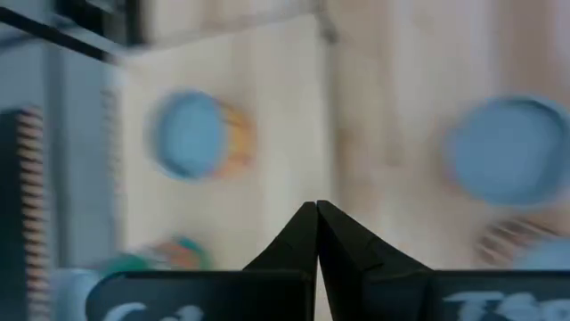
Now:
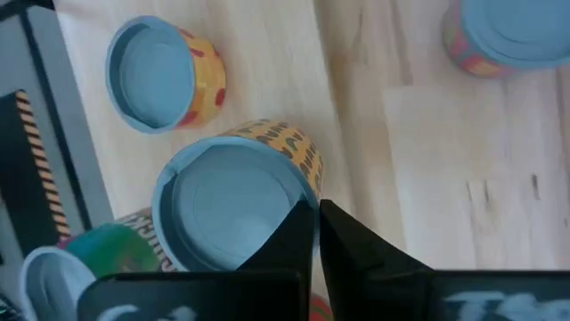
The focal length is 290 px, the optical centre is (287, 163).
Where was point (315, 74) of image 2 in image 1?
[324, 149]
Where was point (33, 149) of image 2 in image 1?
[26, 171]
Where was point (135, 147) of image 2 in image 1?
[159, 189]
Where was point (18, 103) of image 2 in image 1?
[23, 126]
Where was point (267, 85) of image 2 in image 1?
[283, 152]
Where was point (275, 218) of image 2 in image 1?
hidden
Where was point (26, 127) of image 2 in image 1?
[25, 148]
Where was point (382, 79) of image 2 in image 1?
[377, 157]
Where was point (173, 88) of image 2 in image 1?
[207, 148]
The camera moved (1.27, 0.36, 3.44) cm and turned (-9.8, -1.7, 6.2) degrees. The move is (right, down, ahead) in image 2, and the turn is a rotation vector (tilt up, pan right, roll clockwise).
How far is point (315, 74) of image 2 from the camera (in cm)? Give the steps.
Same point in image 1: (324, 149)
Lens distortion: small
Corrected for the turn = (324, 149) rotated by (9.8, 1.7, -6.2) degrees = (329, 94)
Parallax in y = 94 − 74 = 20 px
Pixels from centre = 94 − 163 = -69 px
Depth = (focal length × move down − pixels from centre × move ahead) ÷ parallax = (290 × 0.36 − (-69) × 3.44) ÷ 20 = (104.4 − (-237.36)) ÷ 20 = 341.76 ÷ 20 = 17.1 cm
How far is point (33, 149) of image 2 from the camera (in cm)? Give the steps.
Same point in image 1: (26, 171)
Lens distortion: small
Corrected for the turn = (26, 171) rotated by (9.8, 1.7, -6.2) degrees = (40, 149)
Parallax in x = 40 − 33 = 7 px, too small to triangulate
Depth by eye ≈ 154.9 cm
